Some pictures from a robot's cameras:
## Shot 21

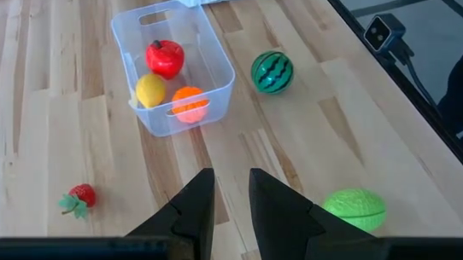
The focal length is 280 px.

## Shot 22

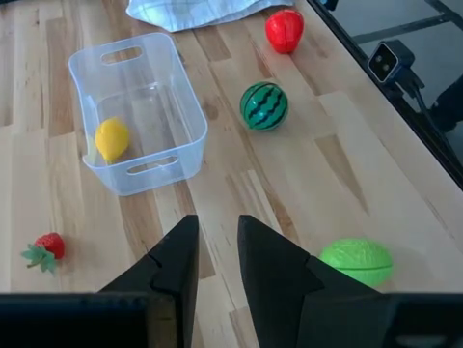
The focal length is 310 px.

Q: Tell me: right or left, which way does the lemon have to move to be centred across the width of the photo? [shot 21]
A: right
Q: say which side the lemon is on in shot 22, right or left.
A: left
